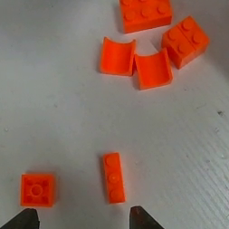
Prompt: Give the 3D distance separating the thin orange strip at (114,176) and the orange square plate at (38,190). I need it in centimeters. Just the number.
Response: 3.9

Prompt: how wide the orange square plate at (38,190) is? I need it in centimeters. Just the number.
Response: 1.7

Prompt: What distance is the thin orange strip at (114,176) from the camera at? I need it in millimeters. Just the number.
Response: 168

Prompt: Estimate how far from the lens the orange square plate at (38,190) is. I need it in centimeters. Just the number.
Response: 17.7

